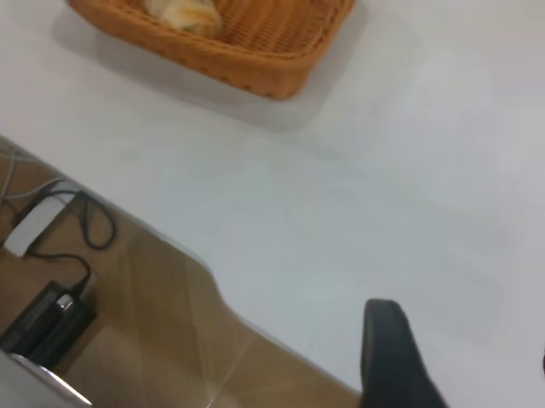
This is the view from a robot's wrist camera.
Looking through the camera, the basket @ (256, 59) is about 42.4 cm away.
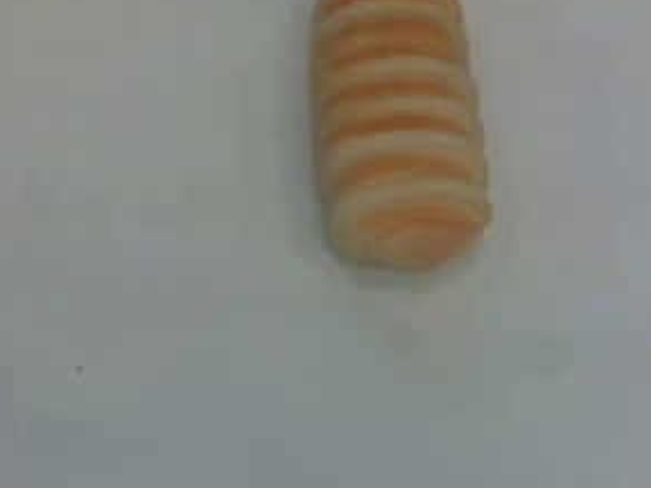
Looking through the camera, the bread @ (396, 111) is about 50.7 cm away.
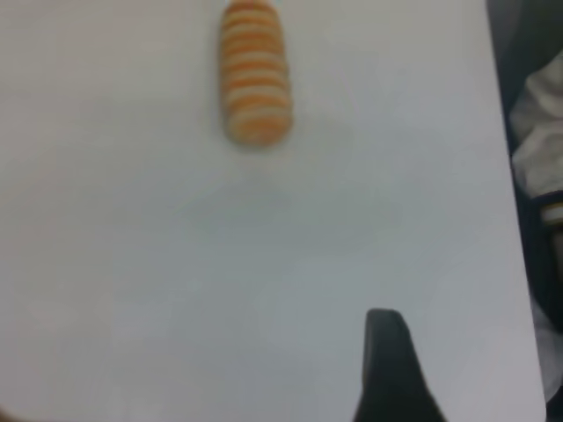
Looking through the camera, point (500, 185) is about 50.6 cm away.
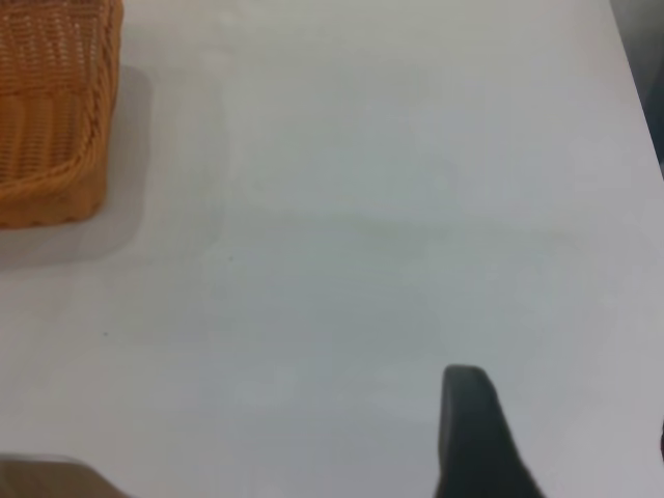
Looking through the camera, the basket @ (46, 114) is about 53.2 cm away.
